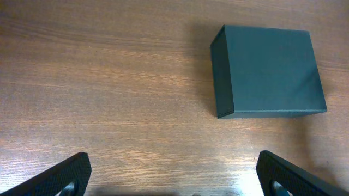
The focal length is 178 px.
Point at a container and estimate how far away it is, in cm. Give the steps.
Pixel: (270, 71)
Edges: (212, 72), (317, 69)
Apparent span = sqrt((317 - 212)^2 + (72 - 69)^2) = 105 px
Physical span ≈ 21.7 cm
Distance from the camera = focal length * physical span / apparent span = 178 * 21.7 / 105 = 36.8 cm
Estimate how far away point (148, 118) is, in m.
0.373
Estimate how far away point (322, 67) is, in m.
0.481
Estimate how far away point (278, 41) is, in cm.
37.0
